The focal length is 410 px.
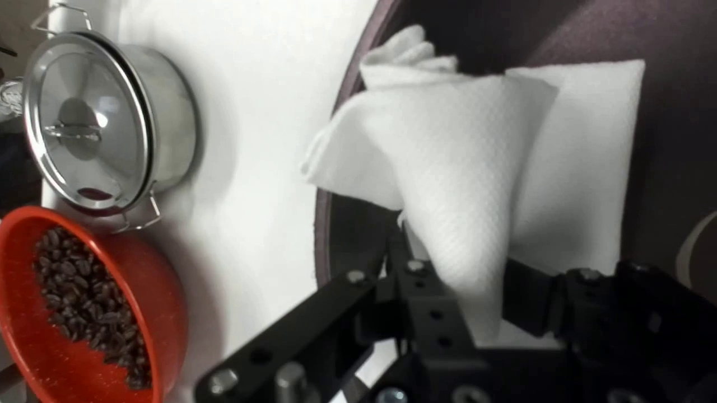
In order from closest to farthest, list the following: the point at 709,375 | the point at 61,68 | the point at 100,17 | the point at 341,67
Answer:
the point at 709,375
the point at 341,67
the point at 61,68
the point at 100,17

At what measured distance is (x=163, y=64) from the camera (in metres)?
0.232

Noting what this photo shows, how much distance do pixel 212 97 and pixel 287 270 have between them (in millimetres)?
112

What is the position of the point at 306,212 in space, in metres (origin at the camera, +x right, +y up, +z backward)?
(-0.029, -0.006, -0.233)

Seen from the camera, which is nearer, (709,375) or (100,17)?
(709,375)

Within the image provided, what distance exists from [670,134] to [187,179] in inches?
9.91

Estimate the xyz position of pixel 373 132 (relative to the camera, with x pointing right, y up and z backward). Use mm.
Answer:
(6, 23, -138)

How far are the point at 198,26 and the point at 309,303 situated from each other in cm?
19.4

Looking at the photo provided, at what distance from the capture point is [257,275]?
261mm

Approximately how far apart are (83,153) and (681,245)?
29.5 centimetres

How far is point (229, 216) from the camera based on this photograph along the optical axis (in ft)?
0.847

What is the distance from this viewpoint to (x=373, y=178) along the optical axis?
0.154 metres

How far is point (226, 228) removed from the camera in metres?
0.262

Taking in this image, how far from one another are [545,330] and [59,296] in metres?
0.330

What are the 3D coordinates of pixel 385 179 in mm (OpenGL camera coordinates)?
(11, 8, -153)

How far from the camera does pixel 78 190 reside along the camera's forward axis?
246 mm

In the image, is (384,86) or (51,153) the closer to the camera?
(384,86)

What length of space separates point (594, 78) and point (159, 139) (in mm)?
204

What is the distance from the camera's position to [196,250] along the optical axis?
27.8cm

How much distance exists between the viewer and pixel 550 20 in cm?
15.1

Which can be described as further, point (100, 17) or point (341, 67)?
point (100, 17)

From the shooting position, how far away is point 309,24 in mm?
204

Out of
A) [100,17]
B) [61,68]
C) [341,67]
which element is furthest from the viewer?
[100,17]
